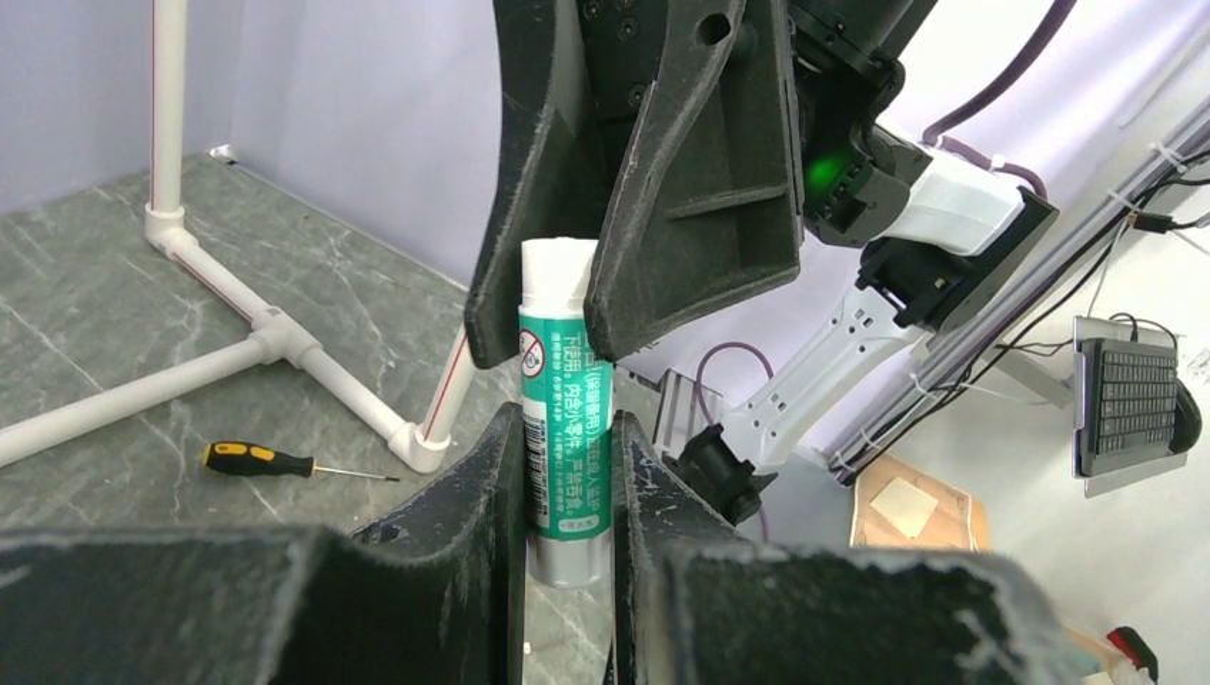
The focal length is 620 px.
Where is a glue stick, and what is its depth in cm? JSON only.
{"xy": [565, 374], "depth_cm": 12.1}
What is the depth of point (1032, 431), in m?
1.037
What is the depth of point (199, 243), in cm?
69.0
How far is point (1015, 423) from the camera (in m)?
1.031
